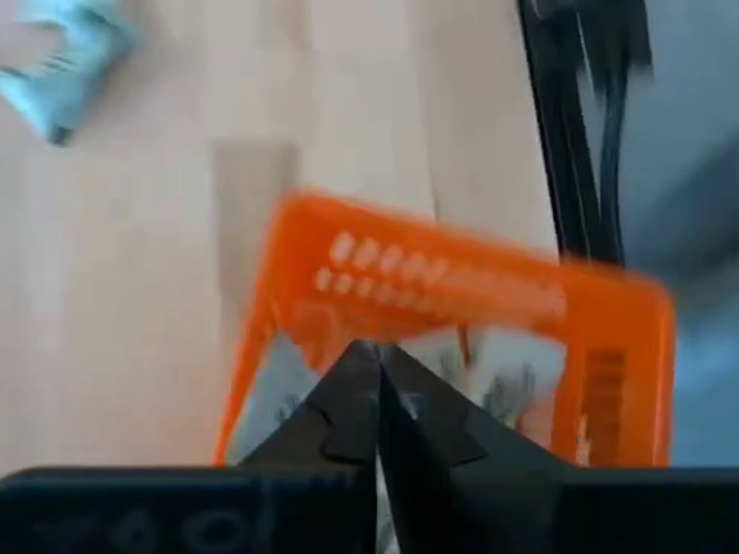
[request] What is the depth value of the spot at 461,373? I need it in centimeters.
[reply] roughly 16.4 cm
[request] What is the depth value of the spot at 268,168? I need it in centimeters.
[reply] roughly 17.9 cm
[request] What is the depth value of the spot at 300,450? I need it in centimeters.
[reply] roughly 6.1 cm
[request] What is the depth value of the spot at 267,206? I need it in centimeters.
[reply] roughly 17.6 cm
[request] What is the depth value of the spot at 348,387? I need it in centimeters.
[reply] roughly 8.3 cm
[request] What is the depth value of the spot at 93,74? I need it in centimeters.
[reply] roughly 16.3 cm
